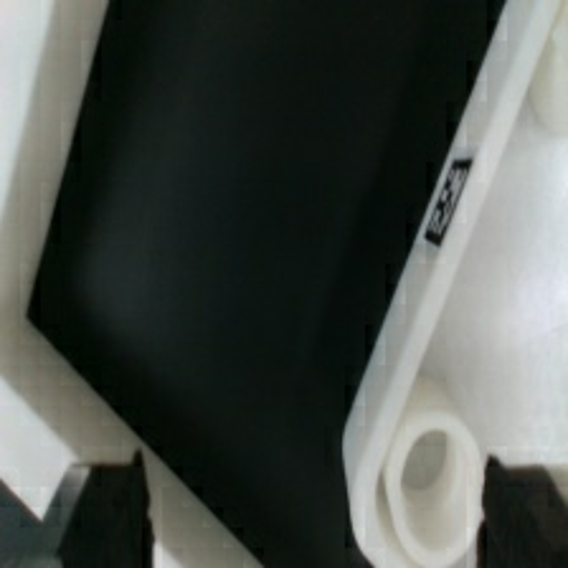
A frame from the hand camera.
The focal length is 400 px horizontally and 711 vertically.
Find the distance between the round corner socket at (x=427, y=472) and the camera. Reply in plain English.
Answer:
It's roughly 0.172 metres from the lens.
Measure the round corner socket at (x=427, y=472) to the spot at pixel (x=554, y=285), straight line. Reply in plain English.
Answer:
I'd say 0.067 metres.
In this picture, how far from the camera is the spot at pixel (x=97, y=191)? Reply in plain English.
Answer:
0.170 metres, roughly.
